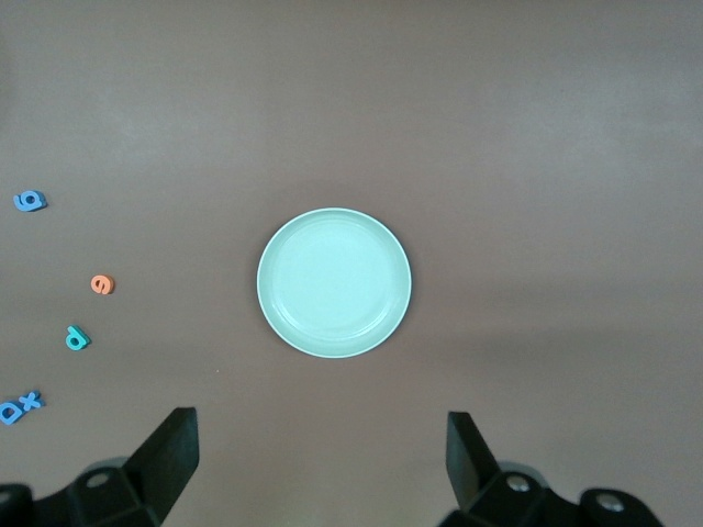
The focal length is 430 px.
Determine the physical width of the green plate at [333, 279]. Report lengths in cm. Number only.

19.9

